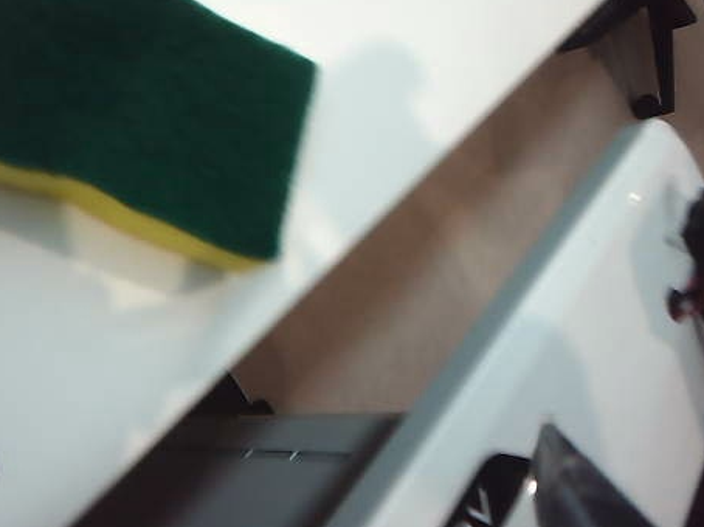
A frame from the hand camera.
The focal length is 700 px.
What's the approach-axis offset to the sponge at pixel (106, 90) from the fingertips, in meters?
about 0.106 meters
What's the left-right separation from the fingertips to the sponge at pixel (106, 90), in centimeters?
left: 5.0 centimeters
